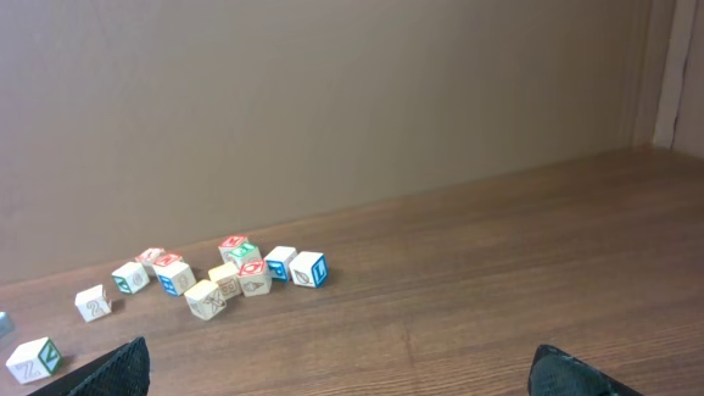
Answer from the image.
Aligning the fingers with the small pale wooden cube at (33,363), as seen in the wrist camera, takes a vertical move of 22.8 centimetres down.
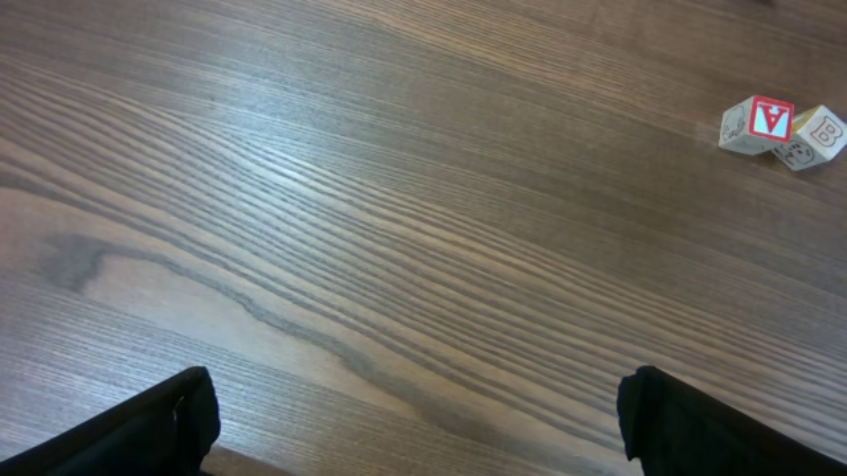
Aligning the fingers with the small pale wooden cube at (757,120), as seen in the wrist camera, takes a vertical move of 1.5 centimetres up.
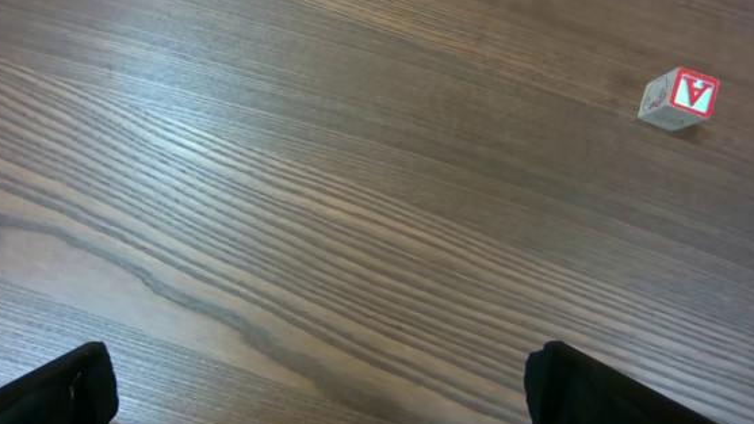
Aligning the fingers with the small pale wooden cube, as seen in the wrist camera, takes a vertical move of 1.1 centimetres up.
